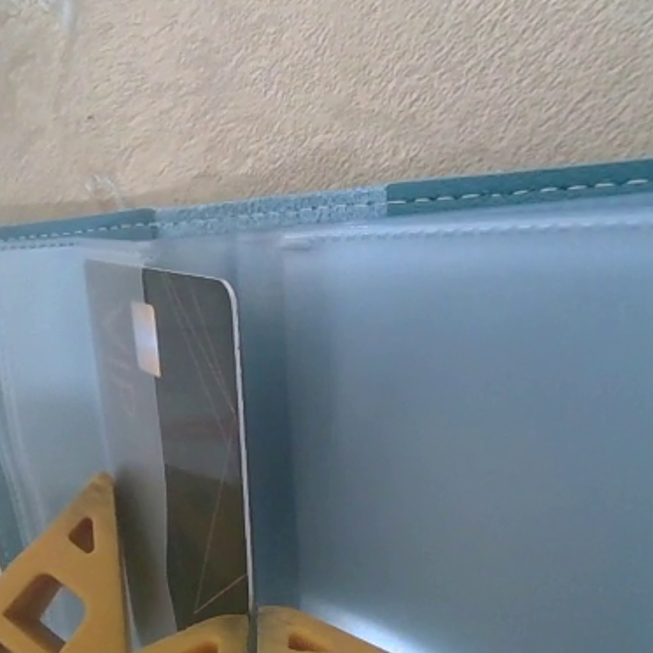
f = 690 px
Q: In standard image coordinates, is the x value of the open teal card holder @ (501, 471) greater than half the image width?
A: Yes
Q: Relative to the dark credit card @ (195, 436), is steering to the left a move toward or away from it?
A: Toward
